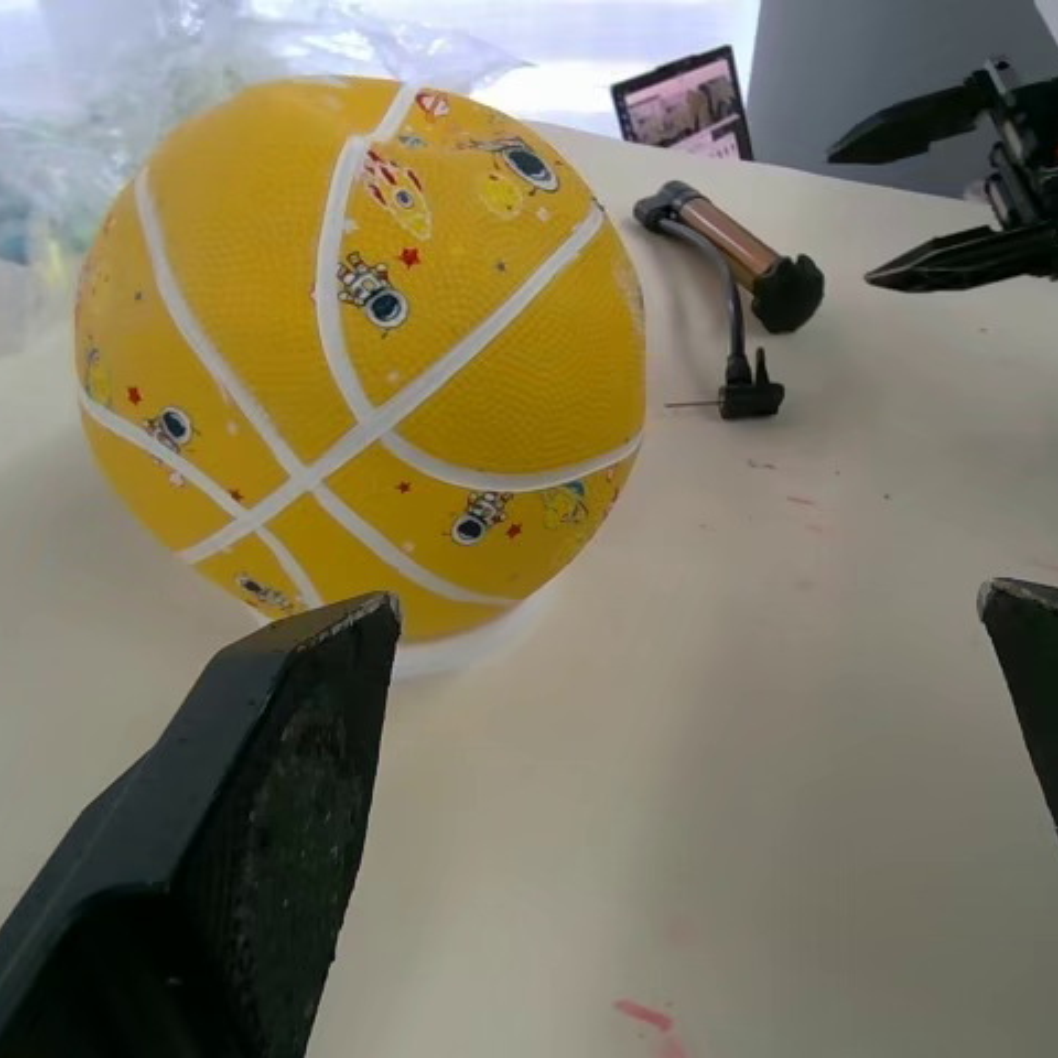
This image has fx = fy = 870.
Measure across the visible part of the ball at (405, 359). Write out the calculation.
Actual span ≈ 14.7 cm
Edges: (78, 359), (642, 359)
Apparent span = 642 - 78 = 564 px
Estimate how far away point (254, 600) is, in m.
0.24
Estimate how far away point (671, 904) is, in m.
0.24
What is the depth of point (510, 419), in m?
0.21
